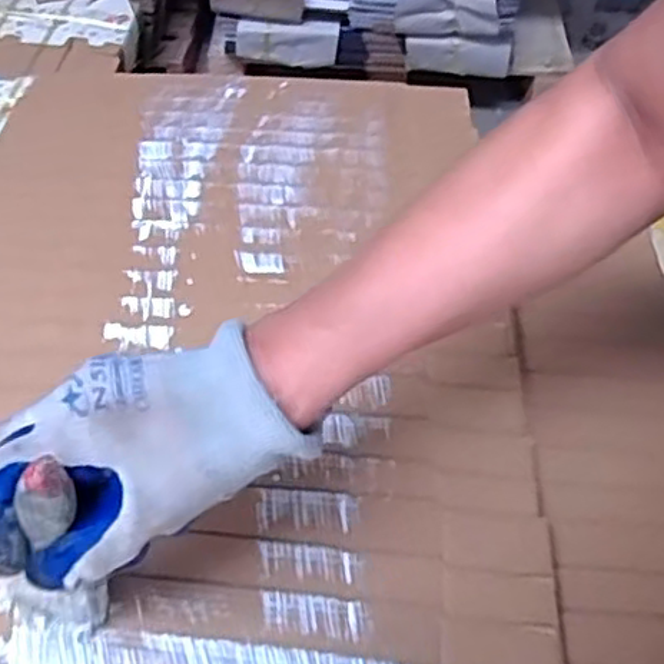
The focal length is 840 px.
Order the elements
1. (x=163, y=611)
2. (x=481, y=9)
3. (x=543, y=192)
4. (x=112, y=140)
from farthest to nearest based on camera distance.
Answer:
1. (x=481, y=9)
2. (x=112, y=140)
3. (x=163, y=611)
4. (x=543, y=192)

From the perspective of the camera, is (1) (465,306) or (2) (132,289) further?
(2) (132,289)

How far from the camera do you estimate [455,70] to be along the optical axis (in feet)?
5.84

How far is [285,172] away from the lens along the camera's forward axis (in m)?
0.69

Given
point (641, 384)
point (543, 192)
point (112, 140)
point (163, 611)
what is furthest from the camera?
point (112, 140)

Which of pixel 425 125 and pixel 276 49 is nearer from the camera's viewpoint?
pixel 425 125

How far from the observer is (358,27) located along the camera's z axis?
5.555 feet

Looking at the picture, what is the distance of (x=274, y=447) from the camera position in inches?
13.81

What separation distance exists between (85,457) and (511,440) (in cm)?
28.7

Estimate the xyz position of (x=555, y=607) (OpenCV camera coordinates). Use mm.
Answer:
(118, 143, 482)

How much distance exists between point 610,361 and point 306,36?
1.32 meters

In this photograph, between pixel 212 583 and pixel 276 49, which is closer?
pixel 212 583

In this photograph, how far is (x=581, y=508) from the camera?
1.744ft

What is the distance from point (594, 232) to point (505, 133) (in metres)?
0.06

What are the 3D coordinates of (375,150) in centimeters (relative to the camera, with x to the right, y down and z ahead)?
(3.7, -16.0, 72.3)

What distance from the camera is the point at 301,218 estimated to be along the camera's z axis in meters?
0.65

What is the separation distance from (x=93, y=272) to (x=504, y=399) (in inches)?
11.74

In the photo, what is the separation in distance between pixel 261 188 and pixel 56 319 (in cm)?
19.8

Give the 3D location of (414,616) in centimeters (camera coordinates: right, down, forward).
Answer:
(4.2, 14.6, 47.2)

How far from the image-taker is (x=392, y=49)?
1733 millimetres

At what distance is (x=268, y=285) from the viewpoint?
1.974 ft

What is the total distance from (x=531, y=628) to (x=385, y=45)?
1.46 m

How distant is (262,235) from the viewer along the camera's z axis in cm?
63.8
